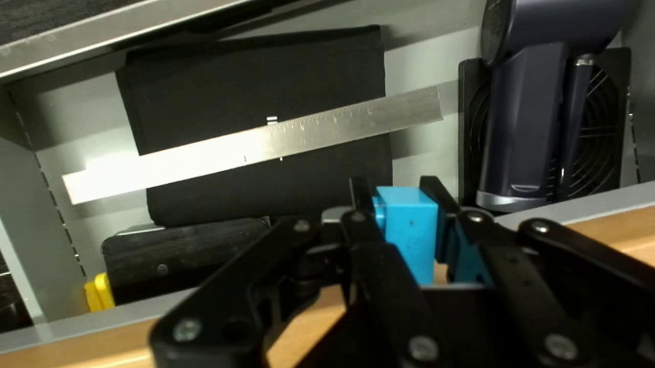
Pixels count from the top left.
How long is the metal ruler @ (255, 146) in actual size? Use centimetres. 30.5 cm
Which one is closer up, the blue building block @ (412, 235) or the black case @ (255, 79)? The blue building block
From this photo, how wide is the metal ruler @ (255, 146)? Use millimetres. 27 mm
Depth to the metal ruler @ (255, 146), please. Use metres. 0.296 m
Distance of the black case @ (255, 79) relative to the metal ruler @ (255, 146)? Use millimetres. 53 mm
